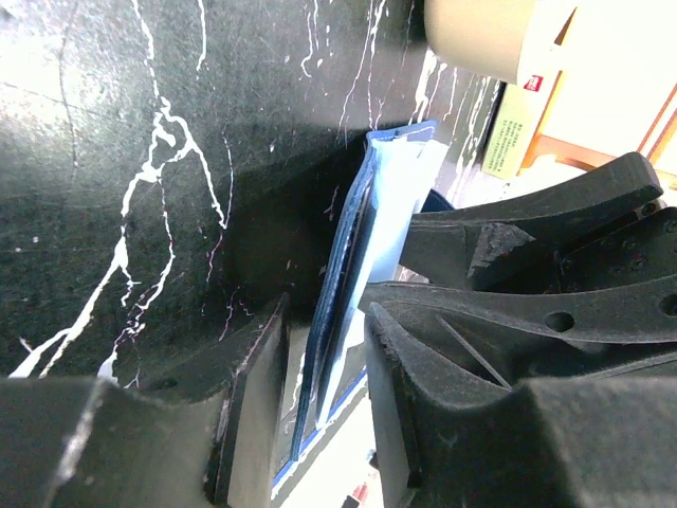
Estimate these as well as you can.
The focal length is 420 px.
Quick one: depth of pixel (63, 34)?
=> Looks like 0.063m.
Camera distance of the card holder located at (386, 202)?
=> Close to 0.152m.
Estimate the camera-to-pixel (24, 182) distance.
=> Roughly 0.067m from the viewpoint.
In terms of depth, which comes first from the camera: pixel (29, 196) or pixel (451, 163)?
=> Pretty sure it's pixel (29, 196).
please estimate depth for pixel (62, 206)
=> 0.075m or so.
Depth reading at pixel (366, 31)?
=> The camera is 0.137m from pixel (366, 31).
